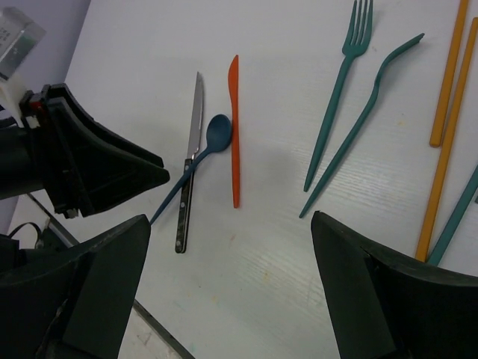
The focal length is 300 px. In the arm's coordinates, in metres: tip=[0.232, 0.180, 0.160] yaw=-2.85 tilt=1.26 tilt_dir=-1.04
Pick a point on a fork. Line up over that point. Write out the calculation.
Fork: at (334, 100)
Spot straight below the gripper: (329, 241)
Gap right in the picture ≈ 0.023 m
Gap up in the picture ≈ 0.123 m
Picture right, in the arm's axes = (cos(yaw), sin(yaw)) = (cos(-2.85), sin(-2.85)) = (-0.958, -0.287)
Picture up, in the arm's axes = (-sin(yaw), cos(yaw)) = (0.287, -0.958)
Move = gap right × picture right + gap up × picture up = 0.023 × (-0.958, -0.287) + 0.123 × (0.287, -0.958) = (0.013, -0.124) m
Goal = tip + move = (0.232, 0.180) + (0.013, -0.124) = (0.245, 0.056) m
Distance to move = √(0.013² + (-0.124)²) = 0.125 m
Lined up already (within 0.02 m)? 0.125 ≥ 0.02, so no
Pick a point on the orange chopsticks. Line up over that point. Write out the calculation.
Orange chopsticks: at (448, 83)
Spot straight below the gripper: (329, 241)
Gap right in the picture ≈ 0.107 m
Gap up in the picture ≈ 0.108 m
Picture right, in the arm's axes = (cos(yaw), sin(yaw)) = (cos(-2.85), sin(-2.85)) = (-0.958, -0.287)
Picture up, in the arm's axes = (-sin(yaw), cos(yaw)) = (0.287, -0.958)
Move = gap right × picture right + gap up × picture up = 0.107 × (-0.958, -0.287) + 0.108 × (0.287, -0.958) = (-0.072, -0.134) m
Goal = tip + move = (0.232, 0.180) + (-0.072, -0.134) = (0.160, 0.046) m
Distance to move = √((-0.072)² + (-0.134)²) = 0.152 m
Lined up already (within 0.02 m)? 0.152 ≥ 0.02, so no
